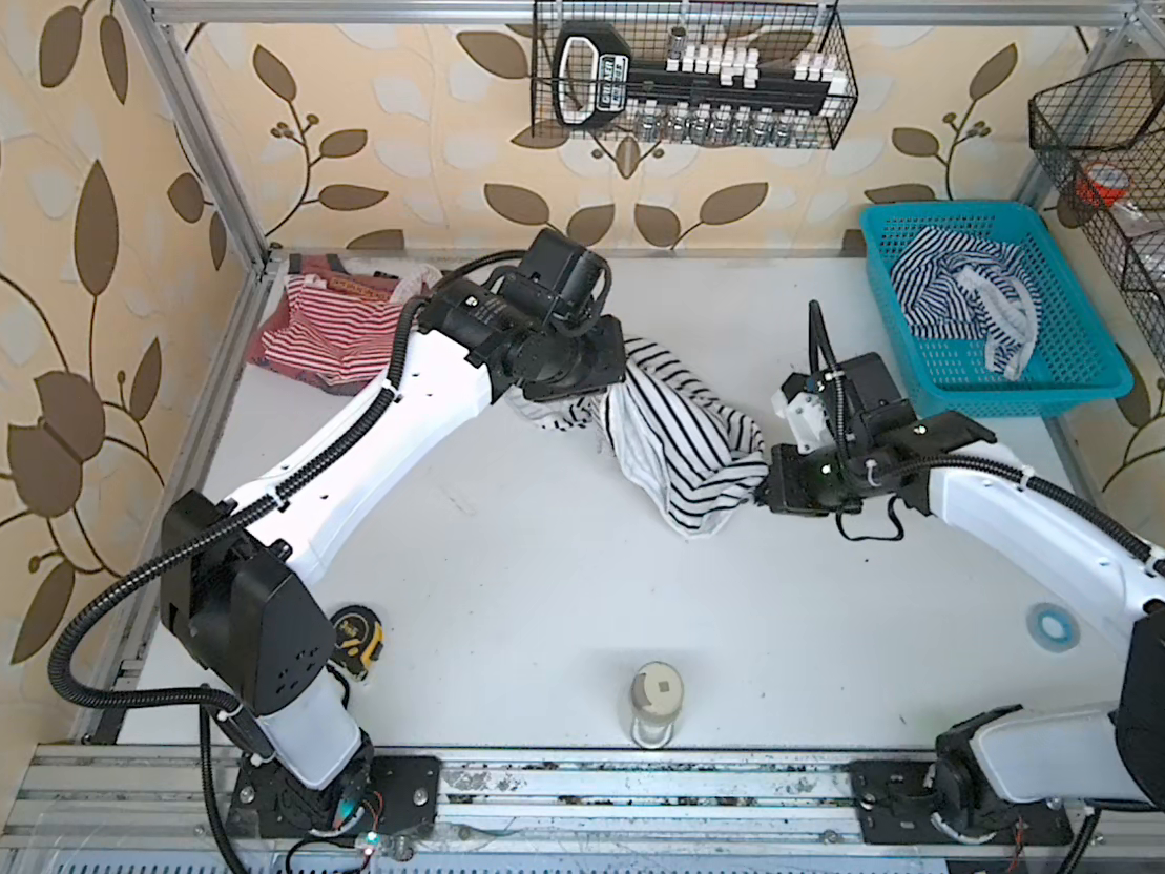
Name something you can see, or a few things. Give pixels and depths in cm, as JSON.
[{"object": "navy striped tank top", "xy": [949, 286], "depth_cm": 113.8}, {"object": "black tool set in basket", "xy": [683, 88], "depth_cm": 85.1}, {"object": "teal plastic basket", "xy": [992, 314], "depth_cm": 109.4}, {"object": "small white jar", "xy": [658, 689], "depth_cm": 72.2}, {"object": "aluminium front rail", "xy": [514, 830], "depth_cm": 74.1}]
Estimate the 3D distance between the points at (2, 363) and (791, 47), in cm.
92.6
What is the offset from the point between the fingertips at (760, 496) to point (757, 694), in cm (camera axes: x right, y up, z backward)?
-1.3, -20.1, 4.5
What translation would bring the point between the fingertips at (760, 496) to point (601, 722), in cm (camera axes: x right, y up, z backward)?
-18.0, -22.3, 6.0
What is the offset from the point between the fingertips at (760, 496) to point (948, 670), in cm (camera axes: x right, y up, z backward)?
23.0, -21.3, -3.9
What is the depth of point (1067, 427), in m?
1.09
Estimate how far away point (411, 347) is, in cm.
53.7
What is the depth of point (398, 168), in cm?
113.7
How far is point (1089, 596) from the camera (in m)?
0.49
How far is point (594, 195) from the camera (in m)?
1.18
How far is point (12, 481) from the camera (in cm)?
74.5
